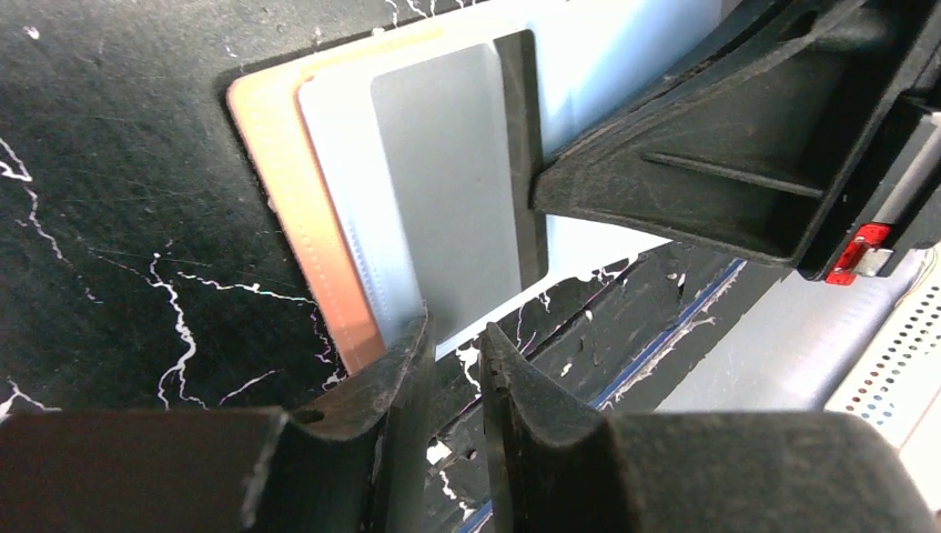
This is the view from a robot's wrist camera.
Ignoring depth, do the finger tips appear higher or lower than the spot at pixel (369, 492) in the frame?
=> Higher.
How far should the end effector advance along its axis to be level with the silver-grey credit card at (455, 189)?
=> About 27 millimetres.
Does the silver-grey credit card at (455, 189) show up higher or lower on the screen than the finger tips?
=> Higher.
